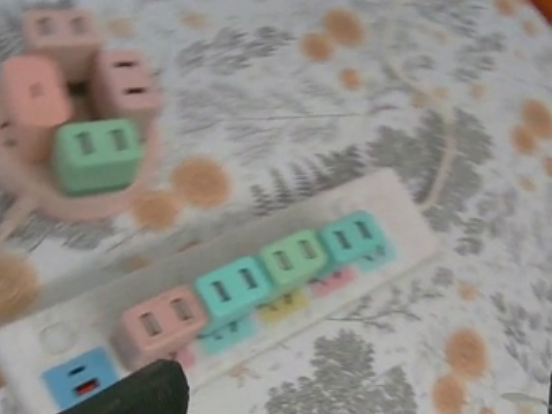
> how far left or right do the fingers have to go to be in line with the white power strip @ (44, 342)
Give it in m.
0.172 to the left
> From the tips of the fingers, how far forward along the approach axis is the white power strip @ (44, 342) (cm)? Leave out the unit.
11.5
